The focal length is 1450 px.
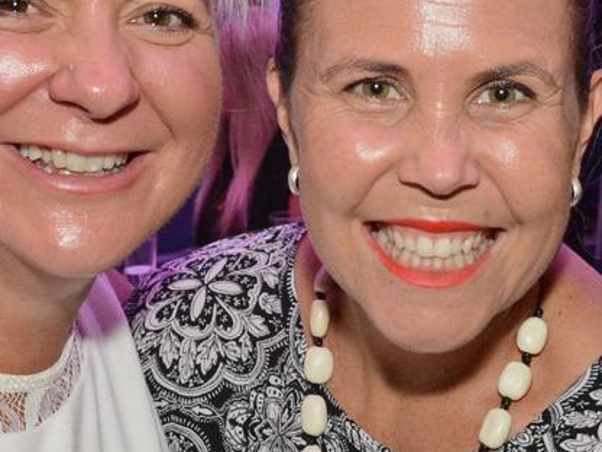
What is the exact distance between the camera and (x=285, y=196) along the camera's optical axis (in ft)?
14.7

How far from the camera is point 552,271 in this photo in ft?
6.32

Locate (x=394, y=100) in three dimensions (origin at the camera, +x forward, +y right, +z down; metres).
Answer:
(1.75, 0.11, -0.15)

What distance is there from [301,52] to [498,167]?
30cm

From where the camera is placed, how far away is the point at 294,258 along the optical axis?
2.10 m

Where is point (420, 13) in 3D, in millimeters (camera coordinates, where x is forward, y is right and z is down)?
(1714, 141, -248)

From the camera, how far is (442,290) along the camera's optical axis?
1757mm

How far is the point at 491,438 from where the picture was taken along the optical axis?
5.87 ft

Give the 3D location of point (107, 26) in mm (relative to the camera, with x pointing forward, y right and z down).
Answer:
(1668, -214, -221)

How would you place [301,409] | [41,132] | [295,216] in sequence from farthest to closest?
[295,216], [301,409], [41,132]

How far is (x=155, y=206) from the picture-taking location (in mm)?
1775

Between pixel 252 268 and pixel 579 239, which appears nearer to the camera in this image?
pixel 252 268

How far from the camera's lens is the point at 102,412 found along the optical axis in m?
1.92

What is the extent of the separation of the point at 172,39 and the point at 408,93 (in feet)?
0.93

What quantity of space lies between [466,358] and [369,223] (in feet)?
0.84

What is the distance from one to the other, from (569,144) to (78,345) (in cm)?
70

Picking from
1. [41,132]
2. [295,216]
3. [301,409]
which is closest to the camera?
[41,132]

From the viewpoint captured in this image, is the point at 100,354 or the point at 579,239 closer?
the point at 100,354

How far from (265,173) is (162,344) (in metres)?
2.43

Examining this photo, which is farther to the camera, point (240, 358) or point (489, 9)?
point (240, 358)

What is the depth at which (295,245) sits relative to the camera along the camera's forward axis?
2.13m

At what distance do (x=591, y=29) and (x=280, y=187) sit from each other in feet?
8.78

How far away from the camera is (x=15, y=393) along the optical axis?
181 cm
